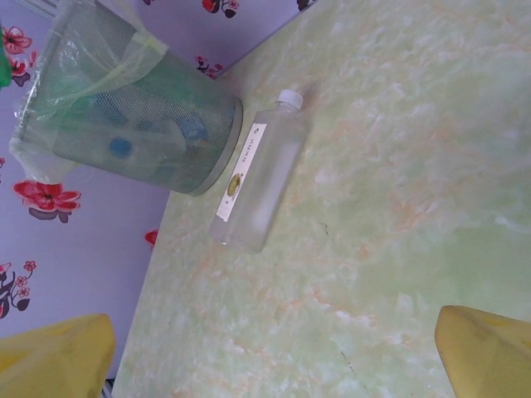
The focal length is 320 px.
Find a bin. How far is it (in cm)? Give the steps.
Location: (124, 124)
Endpoints: (34, 76), (235, 142)
Size in pixels = sqrt((235 - 34)**2 + (142 - 76)**2) = 212 px
True size ~ 28.5 cm
Depth = focal length * true size / size in pixels = 320 * 28.5 / 212 = 43.0 cm
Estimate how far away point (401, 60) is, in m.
0.323
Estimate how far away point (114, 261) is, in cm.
72.7
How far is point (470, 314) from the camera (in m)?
0.081
